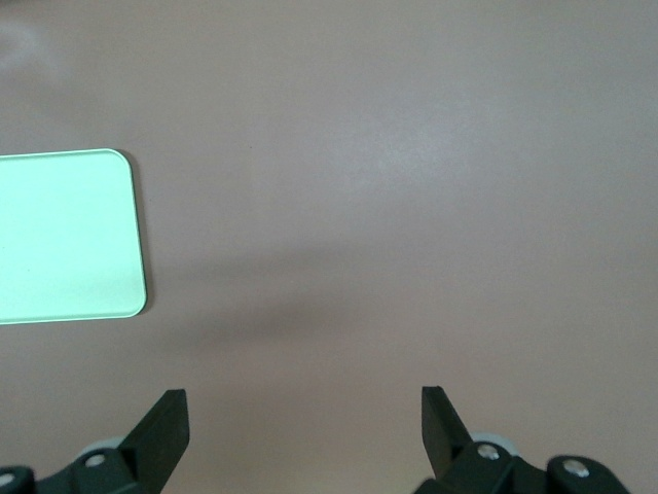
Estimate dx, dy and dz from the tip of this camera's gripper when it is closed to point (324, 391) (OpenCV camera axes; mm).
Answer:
(-1, 174, 487)

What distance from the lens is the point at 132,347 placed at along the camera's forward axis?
0.650 m

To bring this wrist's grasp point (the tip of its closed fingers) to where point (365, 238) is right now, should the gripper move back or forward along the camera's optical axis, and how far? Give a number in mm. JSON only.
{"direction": "forward", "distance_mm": 454}

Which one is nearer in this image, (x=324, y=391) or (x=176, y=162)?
(x=176, y=162)

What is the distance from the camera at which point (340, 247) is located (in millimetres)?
621

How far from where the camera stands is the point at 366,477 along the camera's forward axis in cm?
66.8

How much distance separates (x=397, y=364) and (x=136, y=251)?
45.4 centimetres

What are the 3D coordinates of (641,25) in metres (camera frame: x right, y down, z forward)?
(0.444, -0.320, 0.568)

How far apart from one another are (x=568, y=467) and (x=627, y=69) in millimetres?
687

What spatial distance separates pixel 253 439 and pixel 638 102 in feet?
2.619

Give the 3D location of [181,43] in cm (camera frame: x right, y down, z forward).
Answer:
(-22.4, -30.5, 58.8)

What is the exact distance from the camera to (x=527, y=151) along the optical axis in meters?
0.595

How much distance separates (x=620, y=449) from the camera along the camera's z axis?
651 mm

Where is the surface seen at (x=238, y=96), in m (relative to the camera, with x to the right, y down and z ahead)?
(-0.140, -0.229, 0.596)

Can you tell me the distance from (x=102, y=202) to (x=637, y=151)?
821 mm

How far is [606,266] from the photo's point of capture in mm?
613

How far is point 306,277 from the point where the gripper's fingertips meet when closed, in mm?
465

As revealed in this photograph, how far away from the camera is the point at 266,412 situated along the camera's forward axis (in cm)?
65.9

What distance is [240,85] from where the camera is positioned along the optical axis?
59.4 centimetres

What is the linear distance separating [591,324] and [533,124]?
1.077ft

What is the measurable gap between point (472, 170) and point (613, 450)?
20.44 inches

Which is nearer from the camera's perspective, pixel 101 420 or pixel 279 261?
pixel 279 261

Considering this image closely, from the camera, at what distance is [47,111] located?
605 mm

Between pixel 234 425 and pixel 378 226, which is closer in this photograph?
pixel 378 226

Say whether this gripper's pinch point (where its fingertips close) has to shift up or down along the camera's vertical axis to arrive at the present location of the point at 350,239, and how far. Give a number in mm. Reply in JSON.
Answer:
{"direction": "up", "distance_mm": 74}
